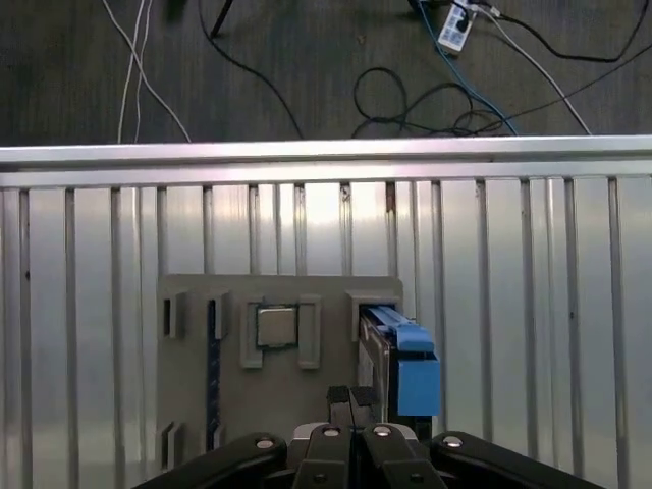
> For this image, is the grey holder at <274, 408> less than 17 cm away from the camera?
No.
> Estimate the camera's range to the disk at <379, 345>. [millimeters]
215 mm.
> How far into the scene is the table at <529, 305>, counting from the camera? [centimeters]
35.8 cm.
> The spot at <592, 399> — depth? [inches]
14.0 in.
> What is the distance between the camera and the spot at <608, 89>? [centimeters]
123.6 cm.
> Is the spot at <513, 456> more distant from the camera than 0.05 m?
Yes.
